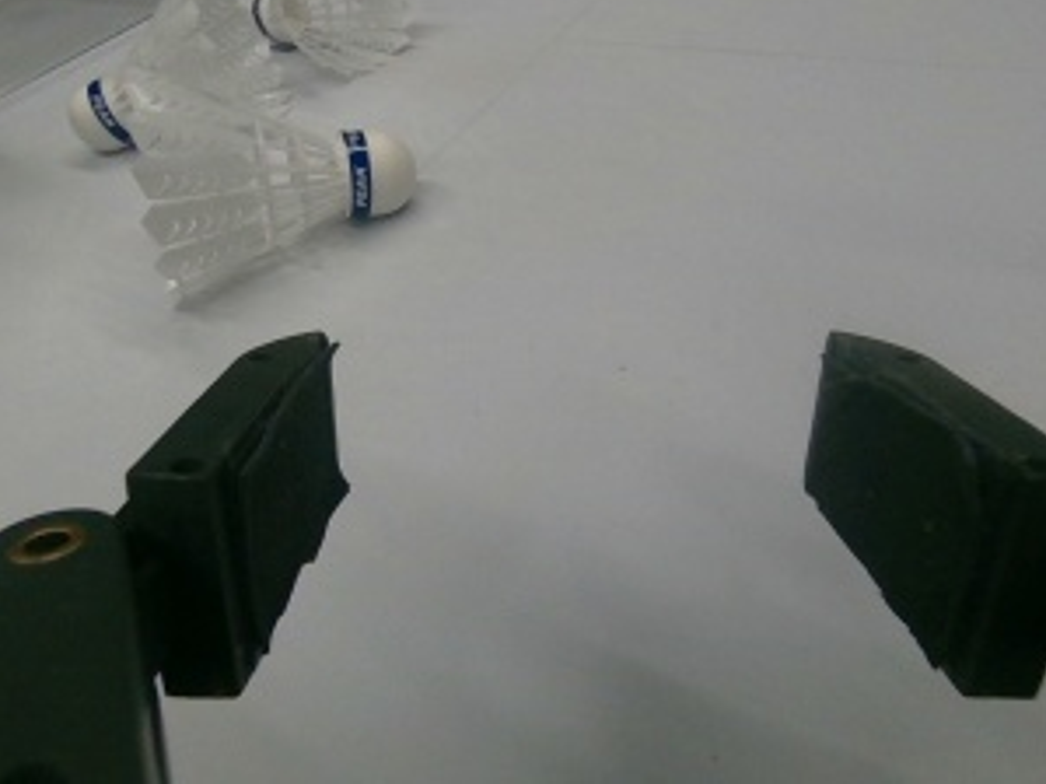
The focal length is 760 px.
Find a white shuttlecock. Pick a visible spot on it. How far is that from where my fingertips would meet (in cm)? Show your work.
Where the fingertips would meet: pixel (573, 408), depth ≈ 11.2 cm
White shuttlecock: pixel (271, 180), depth ≈ 20.9 cm
Ahead = object depth − fingertip depth = 20.9 − 11.2 = 9.7 cm
Right of the fingertips ≈ -7.5 cm
Down from the fingertips ≈ -5.7 cm
Distance = √(ahead² + right² + down²) = √(9.7² + (-7.5)² + (-5.7)²) = 13.5 cm
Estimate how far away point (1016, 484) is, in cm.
6.6
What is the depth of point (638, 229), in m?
0.219
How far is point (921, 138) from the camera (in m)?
0.237
